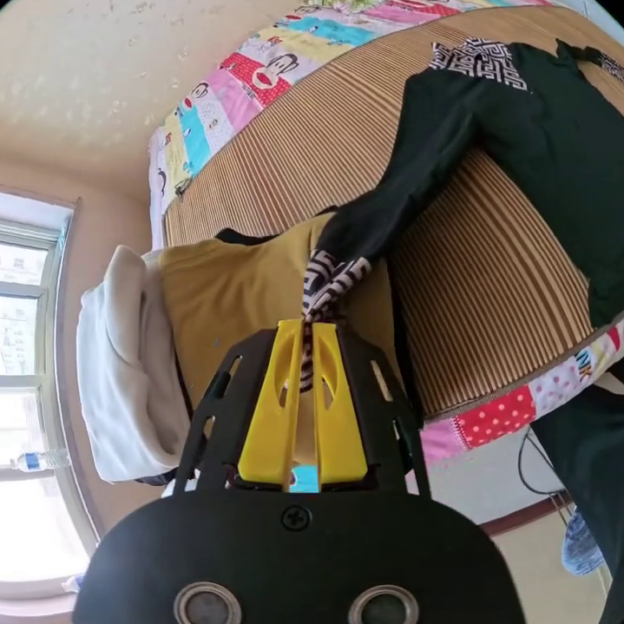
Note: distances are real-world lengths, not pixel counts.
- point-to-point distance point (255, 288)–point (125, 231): 143.1 cm
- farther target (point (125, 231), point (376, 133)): Point (125, 231)
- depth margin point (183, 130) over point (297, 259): 52.8 cm
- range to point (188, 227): 66.6 cm
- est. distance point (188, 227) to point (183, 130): 59.3 cm
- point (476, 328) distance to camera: 29.5 cm
